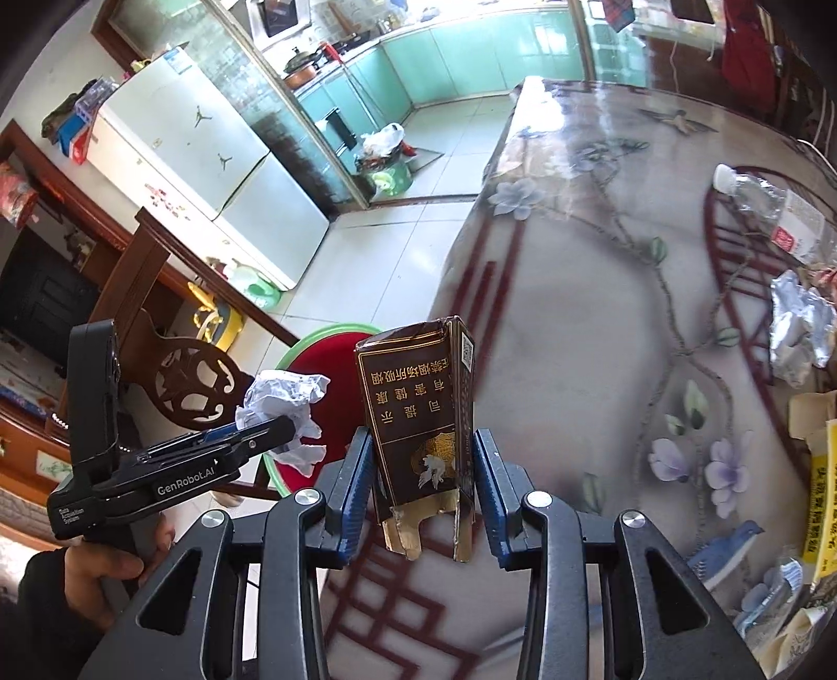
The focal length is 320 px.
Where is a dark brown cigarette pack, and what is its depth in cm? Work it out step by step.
Location: (417, 371)
Edges: (376, 449), (470, 437)
Size in the image = √((470 - 376)² + (449 - 437)²) = 95 px
True size ≈ 3.4 cm
Distance = focal length × true size / size in the image = 320 × 3.4 / 95 = 11.5 cm
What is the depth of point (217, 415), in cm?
51.4
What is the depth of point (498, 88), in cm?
179.7
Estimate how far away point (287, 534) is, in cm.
6.2
